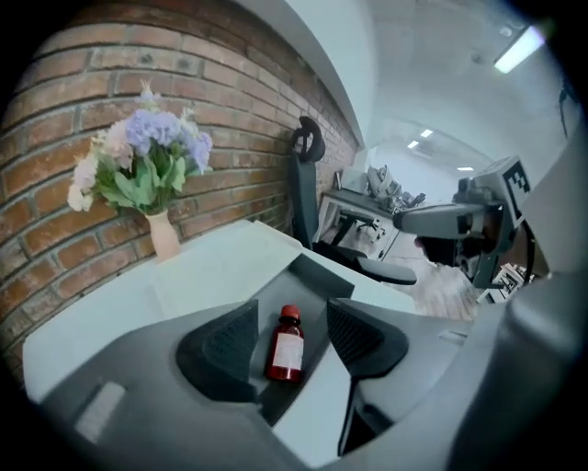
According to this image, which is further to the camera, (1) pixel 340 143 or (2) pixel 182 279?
(1) pixel 340 143

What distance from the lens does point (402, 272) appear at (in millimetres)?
401

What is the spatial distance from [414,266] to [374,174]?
6.512 feet

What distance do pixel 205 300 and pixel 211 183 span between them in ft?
1.039

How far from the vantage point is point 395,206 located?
3.283 ft

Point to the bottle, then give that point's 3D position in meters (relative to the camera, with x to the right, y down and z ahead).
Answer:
[285,350], at (-0.011, 0.140, 0.138)

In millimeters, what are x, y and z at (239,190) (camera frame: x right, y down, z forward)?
(-185, -150, 439)

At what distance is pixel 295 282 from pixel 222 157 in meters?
0.381

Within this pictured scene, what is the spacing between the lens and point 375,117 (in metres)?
1.631

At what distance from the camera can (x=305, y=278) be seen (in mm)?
293

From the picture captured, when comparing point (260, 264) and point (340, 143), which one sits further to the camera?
point (340, 143)

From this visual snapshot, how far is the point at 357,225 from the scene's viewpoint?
278.1cm

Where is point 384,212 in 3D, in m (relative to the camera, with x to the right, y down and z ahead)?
(0.737, -0.181, 1.006)

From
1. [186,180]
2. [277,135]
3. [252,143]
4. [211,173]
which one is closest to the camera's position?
[186,180]

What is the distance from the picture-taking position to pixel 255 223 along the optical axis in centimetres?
32.8

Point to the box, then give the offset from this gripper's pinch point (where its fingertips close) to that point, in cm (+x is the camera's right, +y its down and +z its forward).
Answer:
[322, 281], offset (5.1, 4.2, 16.0)

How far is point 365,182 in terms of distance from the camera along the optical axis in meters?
1.403

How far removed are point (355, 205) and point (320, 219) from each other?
14.39 inches

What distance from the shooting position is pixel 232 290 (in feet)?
0.576
